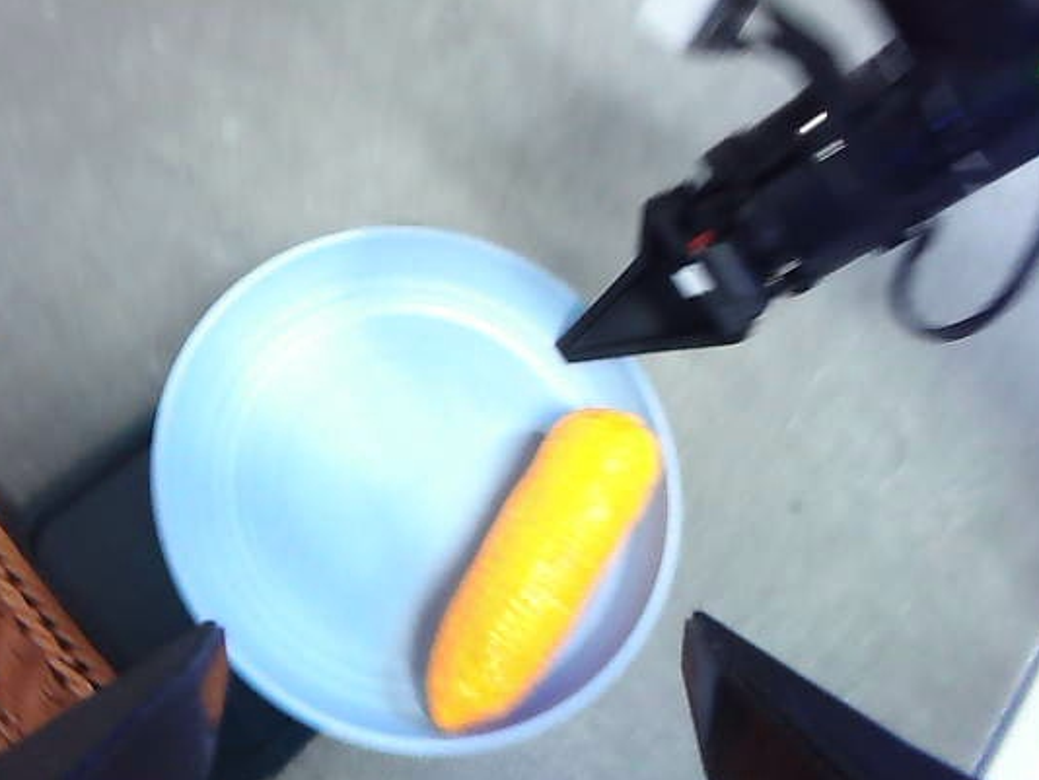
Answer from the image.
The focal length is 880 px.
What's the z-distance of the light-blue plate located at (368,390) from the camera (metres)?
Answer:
0.429 metres.
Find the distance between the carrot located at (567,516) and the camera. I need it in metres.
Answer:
0.356 metres.
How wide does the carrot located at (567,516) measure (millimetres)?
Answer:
47 millimetres.
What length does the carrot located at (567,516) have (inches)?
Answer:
6.1 inches.
